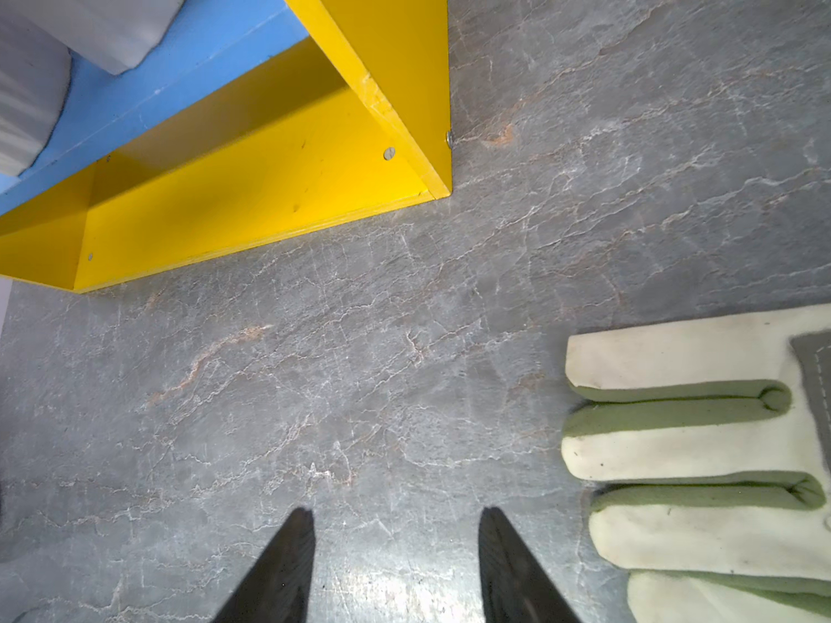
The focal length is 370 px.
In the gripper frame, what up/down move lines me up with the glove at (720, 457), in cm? Down by 3.1cm
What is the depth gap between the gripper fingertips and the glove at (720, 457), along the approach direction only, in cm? 5.5cm
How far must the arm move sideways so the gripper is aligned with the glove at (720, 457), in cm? Right by 13.8cm
